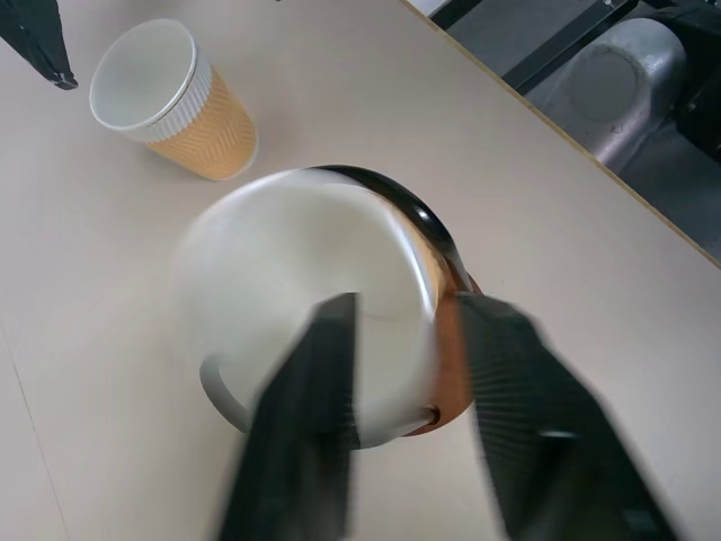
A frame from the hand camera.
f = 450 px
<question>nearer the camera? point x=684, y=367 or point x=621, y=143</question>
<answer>Point x=684, y=367.</answer>
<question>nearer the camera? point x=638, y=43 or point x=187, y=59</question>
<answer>Point x=187, y=59.</answer>
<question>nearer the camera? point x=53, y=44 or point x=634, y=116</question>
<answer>Point x=53, y=44.</answer>
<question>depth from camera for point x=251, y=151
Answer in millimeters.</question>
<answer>309 mm.</answer>
